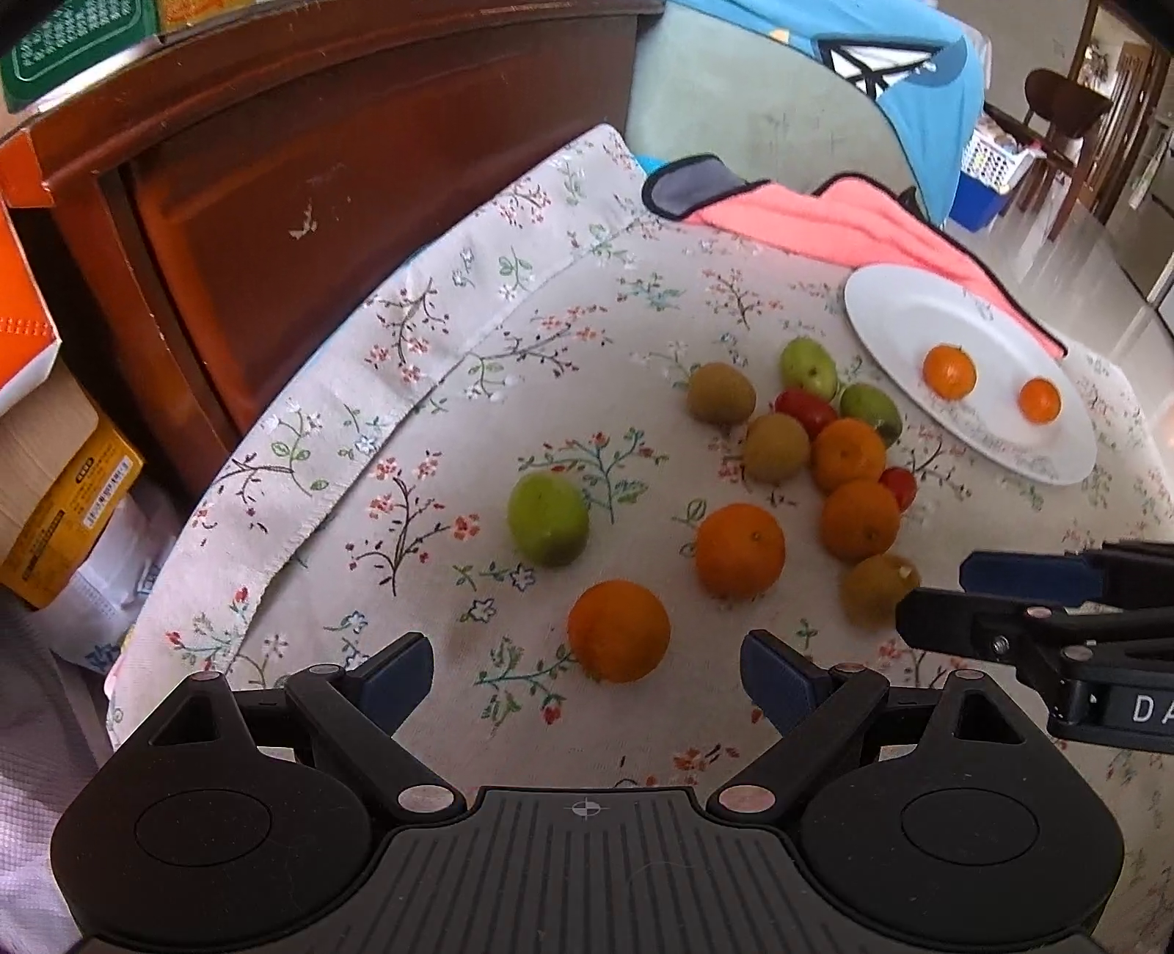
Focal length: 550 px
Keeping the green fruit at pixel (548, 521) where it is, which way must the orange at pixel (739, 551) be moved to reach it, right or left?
left
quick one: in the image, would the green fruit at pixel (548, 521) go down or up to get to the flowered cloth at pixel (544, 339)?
up
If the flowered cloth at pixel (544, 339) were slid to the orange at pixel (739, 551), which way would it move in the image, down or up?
down
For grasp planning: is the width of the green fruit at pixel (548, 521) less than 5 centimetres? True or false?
true
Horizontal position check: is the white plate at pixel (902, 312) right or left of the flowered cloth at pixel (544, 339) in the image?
right
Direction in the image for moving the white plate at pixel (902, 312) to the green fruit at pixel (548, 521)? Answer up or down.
down
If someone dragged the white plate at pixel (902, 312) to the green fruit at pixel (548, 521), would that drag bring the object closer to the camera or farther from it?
closer
